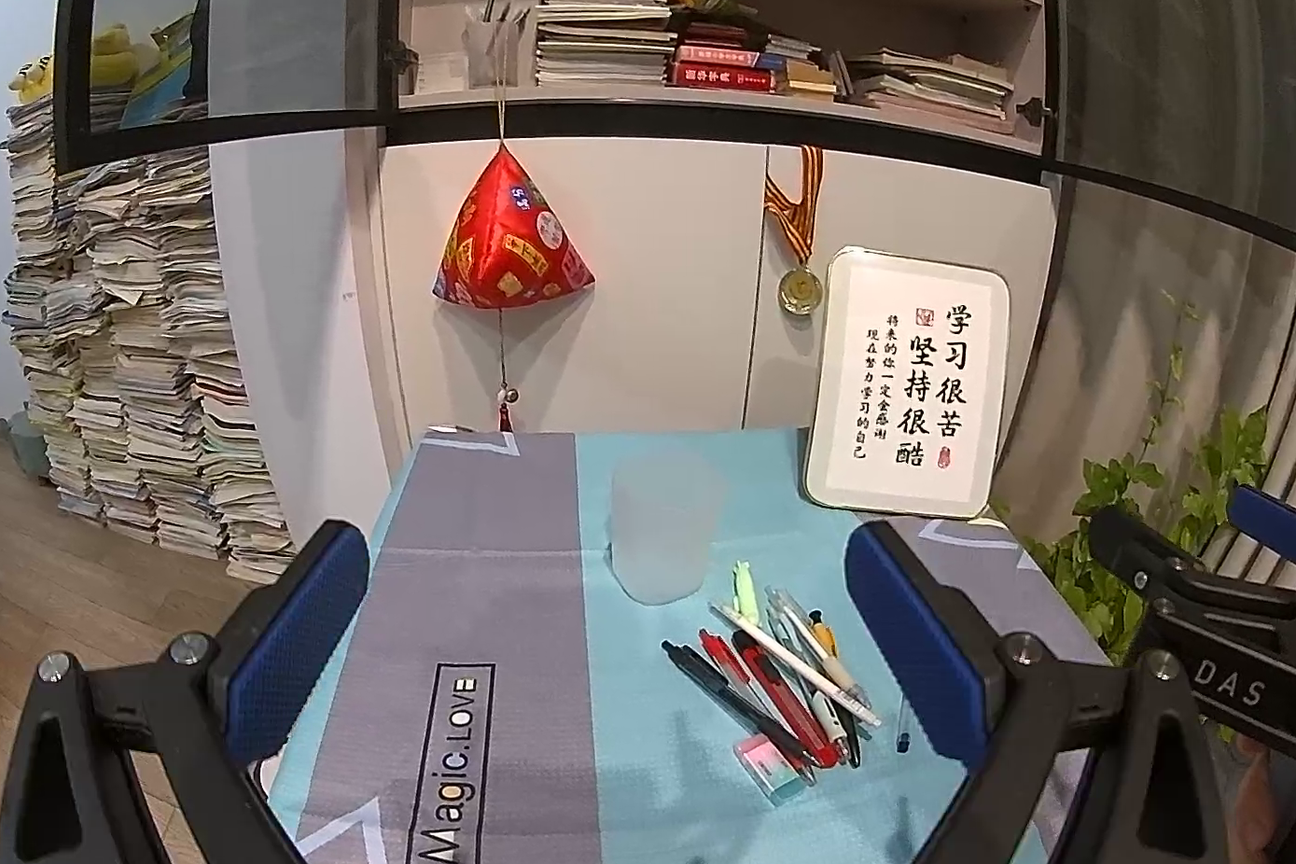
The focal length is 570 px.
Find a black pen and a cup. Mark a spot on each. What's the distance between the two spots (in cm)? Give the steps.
Black pen: at (681, 656), depth ~ 34.2 cm
Cup: at (660, 512), depth ~ 35.8 cm
Offset in the image plane ~ 10.0 cm
Depth offset = 35.8 - 34.2 = 1.6 cm
Distance = sqrt(offset in the image plane**2 + depth offset**2) = sqrt(10.0**2 + 1.6**2) = 10.1 cm
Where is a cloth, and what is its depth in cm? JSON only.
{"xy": [505, 773], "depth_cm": 25.8}
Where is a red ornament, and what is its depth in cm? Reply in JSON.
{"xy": [509, 256], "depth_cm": 60.6}
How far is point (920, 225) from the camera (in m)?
0.736
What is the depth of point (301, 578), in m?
0.081
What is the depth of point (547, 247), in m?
0.649
